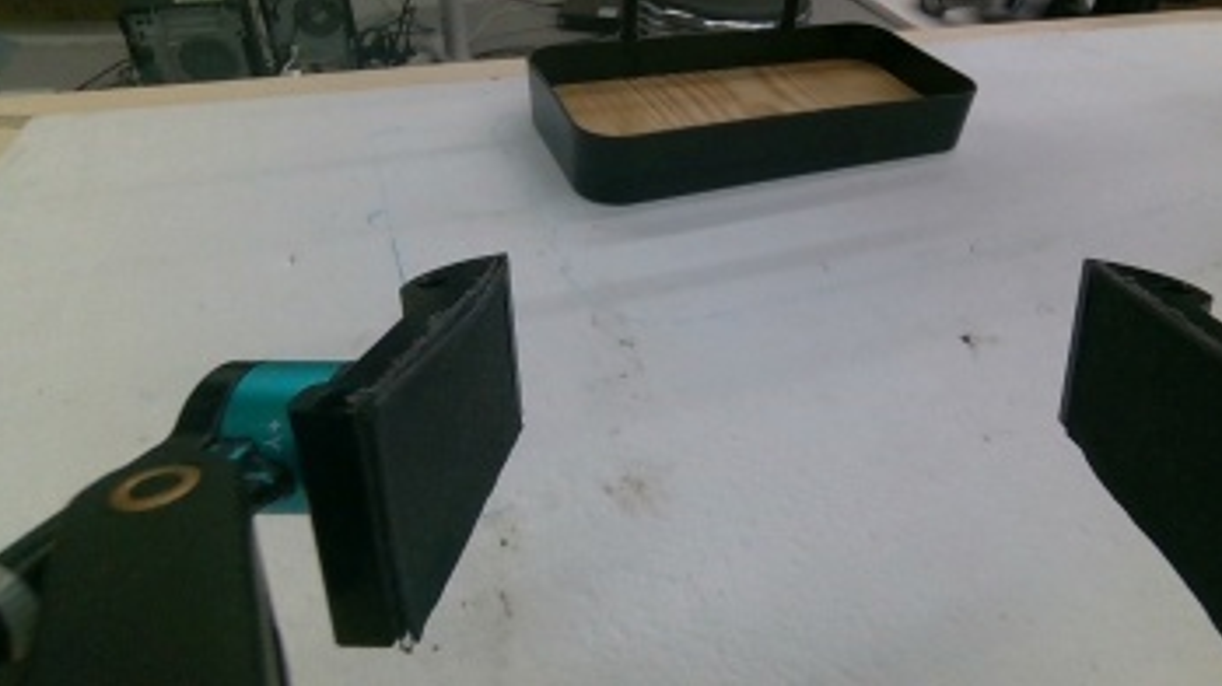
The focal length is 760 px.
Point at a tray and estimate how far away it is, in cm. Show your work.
Location: (747, 159)
Endpoints: (536, 127), (972, 95)
Span in the image = sqrt((972 - 536)^2 + (127 - 95)^2) = 437 px
Actual span: about 19.8 cm
Depth = focal length * actual span / span in the image = 760 * 19.8 / 437 = 34.4 cm
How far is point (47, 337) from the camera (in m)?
0.221
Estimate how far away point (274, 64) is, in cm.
142.0
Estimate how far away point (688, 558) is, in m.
0.184
